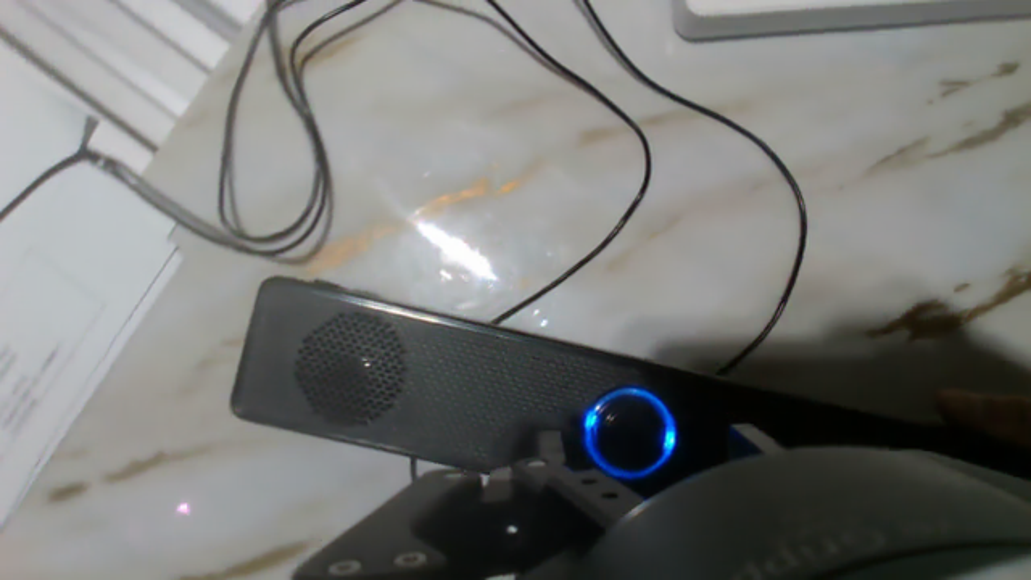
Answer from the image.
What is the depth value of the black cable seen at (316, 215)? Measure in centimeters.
35.1 centimeters
